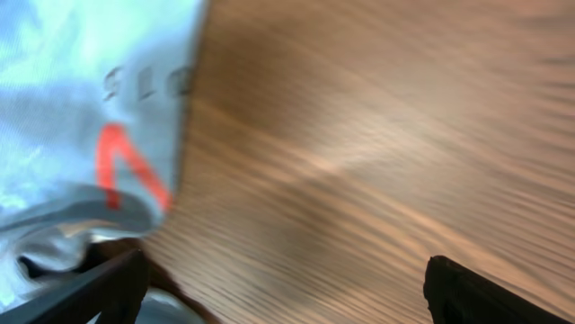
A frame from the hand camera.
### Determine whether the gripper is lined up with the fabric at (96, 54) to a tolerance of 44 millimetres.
no

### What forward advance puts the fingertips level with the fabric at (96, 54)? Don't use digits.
seventy-two millimetres

